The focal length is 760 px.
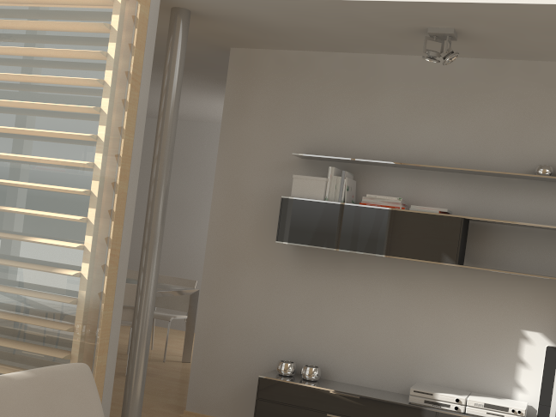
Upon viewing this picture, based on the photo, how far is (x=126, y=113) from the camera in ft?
14.2

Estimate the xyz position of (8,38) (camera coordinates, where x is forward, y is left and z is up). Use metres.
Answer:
(3.42, 1.18, 0.74)

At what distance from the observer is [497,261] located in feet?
15.8

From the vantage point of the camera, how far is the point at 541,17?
157 inches

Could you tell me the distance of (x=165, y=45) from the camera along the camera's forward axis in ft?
19.1

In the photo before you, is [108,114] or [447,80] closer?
[108,114]

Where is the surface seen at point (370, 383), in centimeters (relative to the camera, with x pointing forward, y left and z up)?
(504, -62, -117)

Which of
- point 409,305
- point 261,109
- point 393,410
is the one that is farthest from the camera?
point 261,109

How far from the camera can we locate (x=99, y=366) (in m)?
4.32

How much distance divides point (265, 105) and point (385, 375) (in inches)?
81.0

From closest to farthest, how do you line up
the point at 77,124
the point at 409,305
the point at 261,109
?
the point at 77,124 → the point at 409,305 → the point at 261,109

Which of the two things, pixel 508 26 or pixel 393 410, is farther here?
pixel 393 410

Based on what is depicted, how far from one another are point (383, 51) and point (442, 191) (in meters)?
1.01

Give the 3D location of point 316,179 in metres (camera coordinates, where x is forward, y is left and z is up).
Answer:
(4.98, -0.25, 0.19)

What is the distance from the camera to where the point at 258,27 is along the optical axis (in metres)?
4.94

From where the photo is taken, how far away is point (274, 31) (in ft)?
16.3

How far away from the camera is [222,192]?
218 inches

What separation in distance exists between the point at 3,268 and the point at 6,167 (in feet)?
1.51

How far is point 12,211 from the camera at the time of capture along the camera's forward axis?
11.6 feet

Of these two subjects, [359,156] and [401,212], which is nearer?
[401,212]

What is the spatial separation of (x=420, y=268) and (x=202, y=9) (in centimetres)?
214

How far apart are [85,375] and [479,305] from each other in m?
2.86

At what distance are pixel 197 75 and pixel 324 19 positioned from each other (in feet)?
8.14
